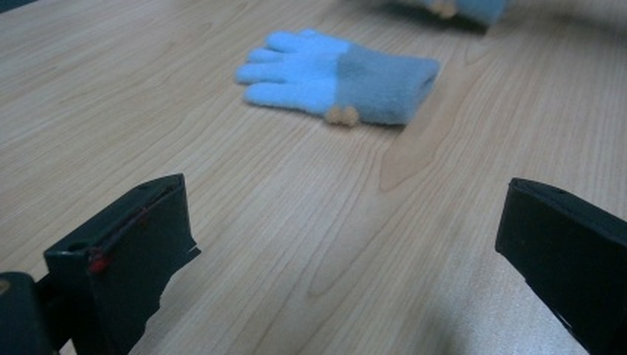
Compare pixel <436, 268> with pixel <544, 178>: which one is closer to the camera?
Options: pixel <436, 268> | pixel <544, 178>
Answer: pixel <436, 268>
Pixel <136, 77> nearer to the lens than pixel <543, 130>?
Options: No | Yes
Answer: No
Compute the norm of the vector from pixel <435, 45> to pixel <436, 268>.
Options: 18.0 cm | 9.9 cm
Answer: 18.0 cm
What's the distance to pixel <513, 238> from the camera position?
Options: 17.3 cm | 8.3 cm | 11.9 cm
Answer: 8.3 cm
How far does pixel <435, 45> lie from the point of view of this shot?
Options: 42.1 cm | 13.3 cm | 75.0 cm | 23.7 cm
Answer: 23.7 cm
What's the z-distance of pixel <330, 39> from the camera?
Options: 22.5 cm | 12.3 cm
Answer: 22.5 cm
